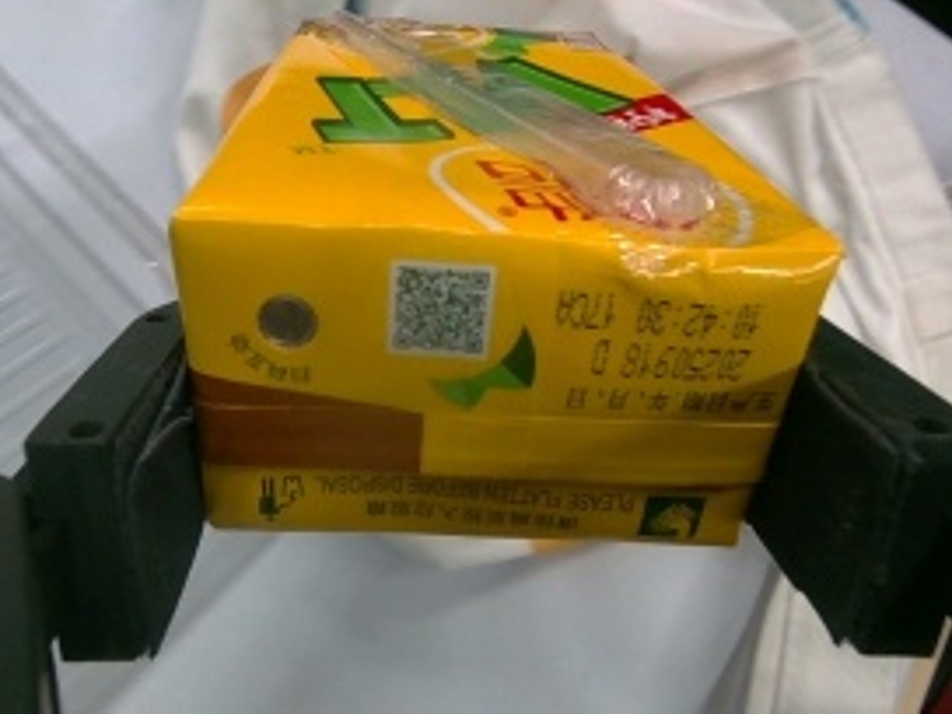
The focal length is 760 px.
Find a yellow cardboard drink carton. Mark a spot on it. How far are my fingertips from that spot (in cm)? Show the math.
Where the fingertips would meet: at (460, 344), depth: about 11.4 cm
Yellow cardboard drink carton: at (495, 365), depth: about 7.5 cm
Ahead = object depth - fingertip depth = 7.5 - 11.4 = -3.9 cm
Right of the fingertips: about 0.0 cm
Down from the fingertips: about 0.0 cm
Total distance = sqrt(ahead^2 + right^2 + down^2) = sqrt((-3.9)^2 + 0.0^2 + 0.0^2) = 3.9 cm
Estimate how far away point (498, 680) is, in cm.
21.8
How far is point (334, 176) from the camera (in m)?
0.078
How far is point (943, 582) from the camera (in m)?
0.064
